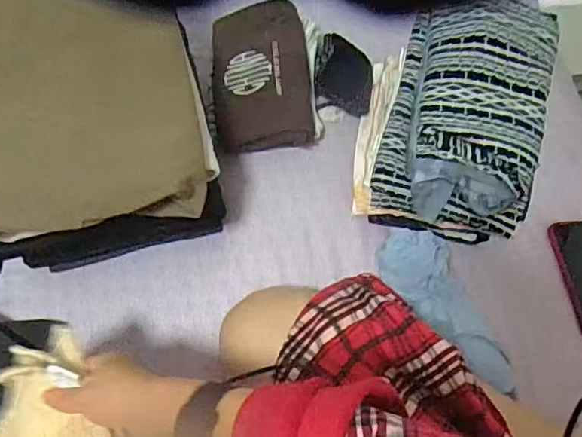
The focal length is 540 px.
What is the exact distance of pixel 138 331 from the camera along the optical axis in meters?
0.64

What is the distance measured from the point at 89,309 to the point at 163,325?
0.09 meters

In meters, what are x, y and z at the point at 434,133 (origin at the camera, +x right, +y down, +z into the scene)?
(0.159, -0.093, 0.592)

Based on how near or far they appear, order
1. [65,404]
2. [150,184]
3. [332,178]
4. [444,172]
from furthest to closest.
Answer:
1. [332,178]
2. [444,172]
3. [150,184]
4. [65,404]

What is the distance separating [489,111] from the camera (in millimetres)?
585

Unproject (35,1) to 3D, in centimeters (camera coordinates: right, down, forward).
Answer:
(-27.6, -23.5, 59.3)

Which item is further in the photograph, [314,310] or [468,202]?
[468,202]

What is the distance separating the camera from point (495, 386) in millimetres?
594

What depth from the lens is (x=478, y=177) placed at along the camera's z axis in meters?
0.61

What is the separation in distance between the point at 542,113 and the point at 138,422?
0.52m

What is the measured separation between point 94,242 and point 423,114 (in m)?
0.43

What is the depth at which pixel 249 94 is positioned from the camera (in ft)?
2.42

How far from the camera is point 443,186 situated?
61.8 centimetres

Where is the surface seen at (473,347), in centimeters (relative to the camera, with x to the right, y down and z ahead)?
(20.7, 14.6, 60.5)

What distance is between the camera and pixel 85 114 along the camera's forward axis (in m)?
0.56

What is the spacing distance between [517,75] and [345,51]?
0.26 metres

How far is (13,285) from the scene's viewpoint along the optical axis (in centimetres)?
66.6

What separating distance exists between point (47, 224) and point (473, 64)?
47.0 centimetres

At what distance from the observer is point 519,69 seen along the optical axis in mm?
595

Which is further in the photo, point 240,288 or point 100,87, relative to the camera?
point 240,288

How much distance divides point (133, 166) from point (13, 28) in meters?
0.21

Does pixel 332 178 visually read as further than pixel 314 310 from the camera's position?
Yes

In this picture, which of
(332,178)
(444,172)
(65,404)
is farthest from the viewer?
(332,178)
